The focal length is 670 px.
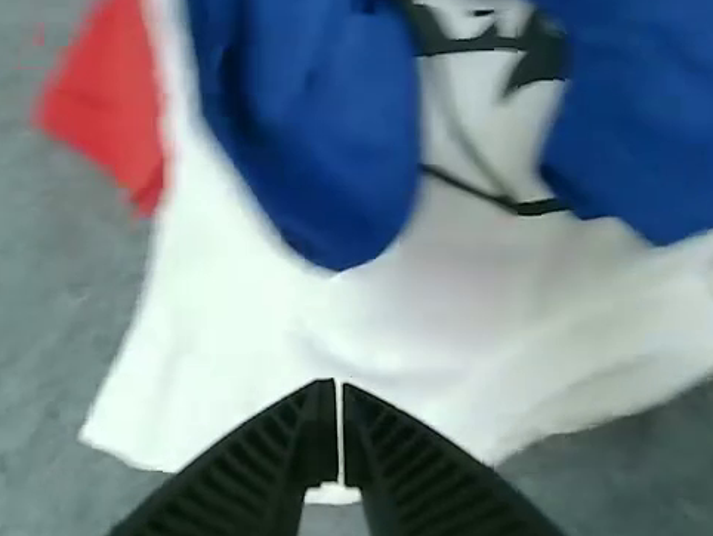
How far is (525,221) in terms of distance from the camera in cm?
20.9

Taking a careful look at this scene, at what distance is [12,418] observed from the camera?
294mm

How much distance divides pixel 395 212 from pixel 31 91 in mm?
206

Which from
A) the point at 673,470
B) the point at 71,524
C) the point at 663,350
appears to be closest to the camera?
the point at 663,350

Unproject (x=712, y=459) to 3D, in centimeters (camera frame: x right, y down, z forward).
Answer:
(12.2, 6.6, 22.6)

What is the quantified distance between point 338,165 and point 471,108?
4.5 centimetres

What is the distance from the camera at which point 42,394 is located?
0.958 feet

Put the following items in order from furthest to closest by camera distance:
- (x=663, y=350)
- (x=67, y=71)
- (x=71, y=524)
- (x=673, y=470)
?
(x=67, y=71) > (x=71, y=524) > (x=673, y=470) > (x=663, y=350)

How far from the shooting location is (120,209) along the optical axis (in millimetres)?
296

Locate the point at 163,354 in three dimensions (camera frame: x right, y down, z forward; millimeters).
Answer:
(-78, 35, 273)

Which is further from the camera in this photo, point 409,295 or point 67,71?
point 67,71

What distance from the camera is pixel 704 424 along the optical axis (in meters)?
0.228

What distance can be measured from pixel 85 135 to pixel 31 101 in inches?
1.46

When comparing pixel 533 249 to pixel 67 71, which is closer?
pixel 533 249

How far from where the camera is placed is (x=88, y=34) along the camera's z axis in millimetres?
304

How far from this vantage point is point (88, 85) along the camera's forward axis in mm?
302

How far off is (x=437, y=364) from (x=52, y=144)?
0.206 metres

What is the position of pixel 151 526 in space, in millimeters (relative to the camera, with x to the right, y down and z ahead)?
(-28, 35, 90)

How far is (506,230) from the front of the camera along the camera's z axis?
211 millimetres

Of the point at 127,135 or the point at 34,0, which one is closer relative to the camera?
the point at 127,135

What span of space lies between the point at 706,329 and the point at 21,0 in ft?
1.083

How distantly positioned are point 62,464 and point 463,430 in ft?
0.571

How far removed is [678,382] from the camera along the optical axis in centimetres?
20.2
